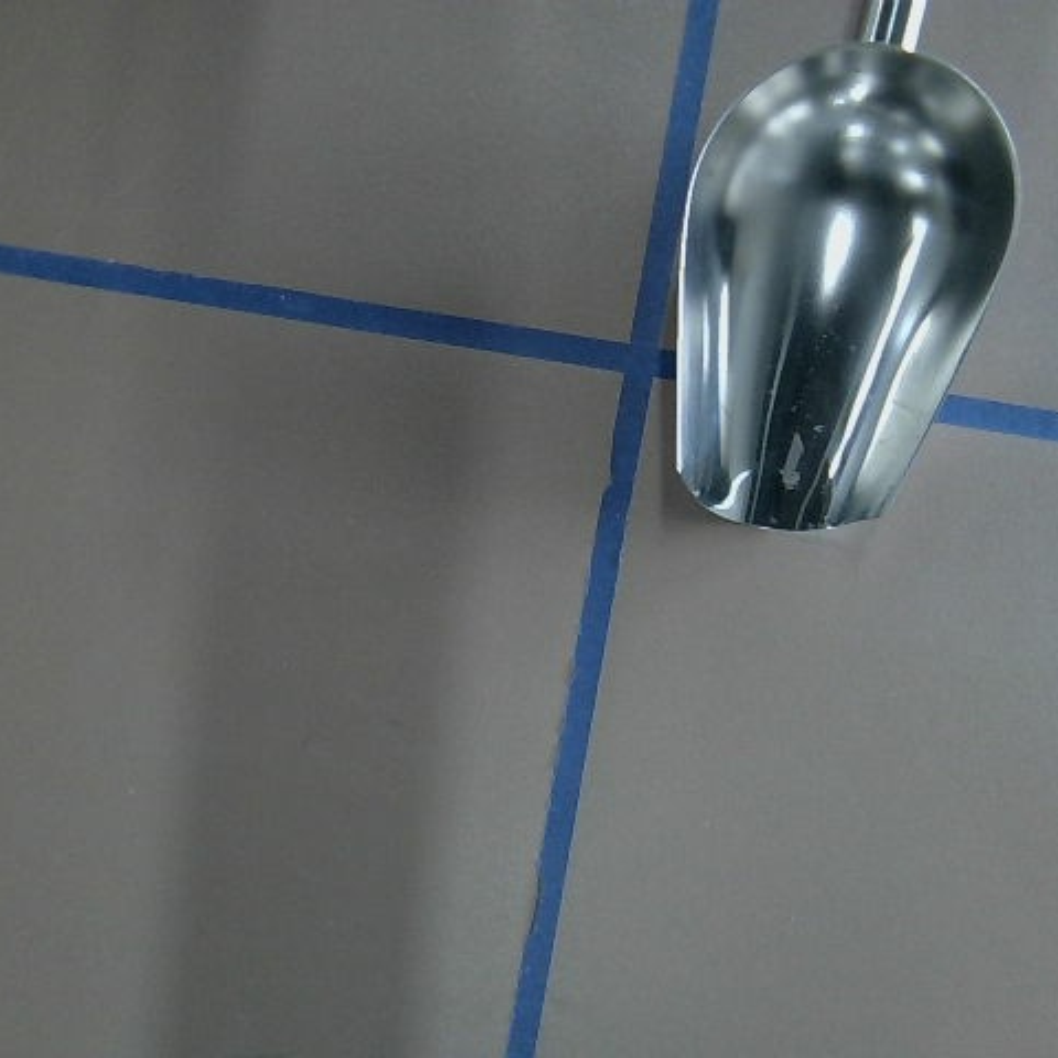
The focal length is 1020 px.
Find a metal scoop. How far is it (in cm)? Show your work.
Location: (843, 289)
Endpoints: (687, 209), (979, 322)
Apparent span = √((979 - 687)² + (322 - 209)²) = 313 px
Physical span ≈ 9.4 cm
Depth = focal length × physical span / apparent span = 1020 × 9.4 / 313 = 30.6 cm
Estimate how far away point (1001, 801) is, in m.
0.347
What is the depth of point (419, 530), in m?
0.355
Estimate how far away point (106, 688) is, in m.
0.362
